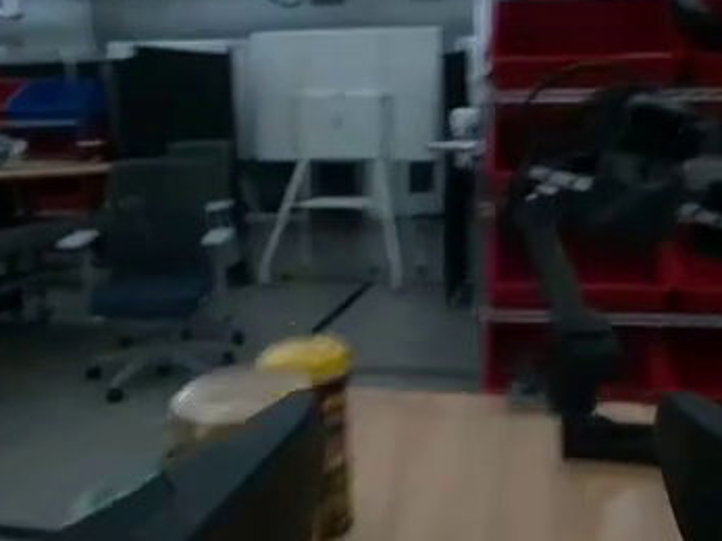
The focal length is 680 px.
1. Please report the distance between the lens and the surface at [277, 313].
It's roughly 4.663m from the lens.
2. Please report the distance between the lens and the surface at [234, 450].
It's roughly 0.083m from the lens.
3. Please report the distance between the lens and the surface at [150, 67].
It's roughly 5.047m from the lens.
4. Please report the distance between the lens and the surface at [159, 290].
It's roughly 3.347m from the lens.
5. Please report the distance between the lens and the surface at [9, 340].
It's roughly 4.226m from the lens.
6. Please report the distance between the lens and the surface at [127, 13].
It's roughly 5.874m from the lens.
